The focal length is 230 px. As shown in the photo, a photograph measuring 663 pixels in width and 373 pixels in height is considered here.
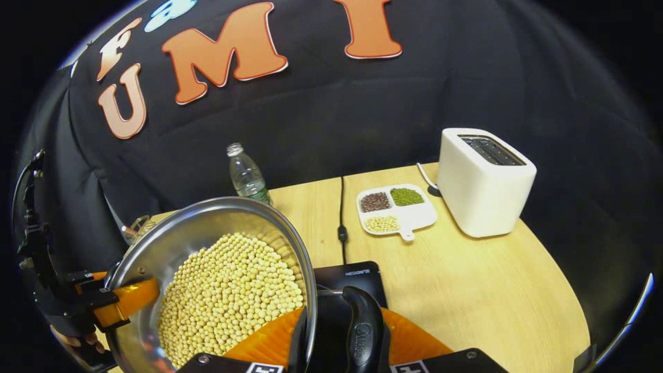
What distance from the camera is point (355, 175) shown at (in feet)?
2.031

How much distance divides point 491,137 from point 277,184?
2.071ft

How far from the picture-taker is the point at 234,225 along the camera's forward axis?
0.748 feet

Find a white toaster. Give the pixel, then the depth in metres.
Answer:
(485, 181), 0.273 metres

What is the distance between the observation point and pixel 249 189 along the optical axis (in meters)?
0.417

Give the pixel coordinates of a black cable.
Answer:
(341, 228)

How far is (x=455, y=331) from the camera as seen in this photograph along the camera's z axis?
197 mm

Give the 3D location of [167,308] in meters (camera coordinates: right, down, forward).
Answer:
(-0.188, 0.148, 0.159)

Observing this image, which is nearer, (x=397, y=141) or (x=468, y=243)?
(x=468, y=243)

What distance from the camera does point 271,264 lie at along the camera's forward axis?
7.74 inches

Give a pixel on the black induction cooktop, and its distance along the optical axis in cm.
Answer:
[352, 279], 27.1 cm

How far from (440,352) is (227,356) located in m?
0.096

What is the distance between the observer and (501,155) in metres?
0.316

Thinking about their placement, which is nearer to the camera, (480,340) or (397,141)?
(480,340)

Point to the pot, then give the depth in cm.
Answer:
(166, 250), 21.2 cm

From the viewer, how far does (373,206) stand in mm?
466

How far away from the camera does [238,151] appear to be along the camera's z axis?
1.283ft

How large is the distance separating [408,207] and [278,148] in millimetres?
419

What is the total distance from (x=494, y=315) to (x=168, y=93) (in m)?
0.933

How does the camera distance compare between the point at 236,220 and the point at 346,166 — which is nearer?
the point at 236,220

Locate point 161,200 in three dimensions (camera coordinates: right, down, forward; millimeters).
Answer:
(-702, 39, 718)
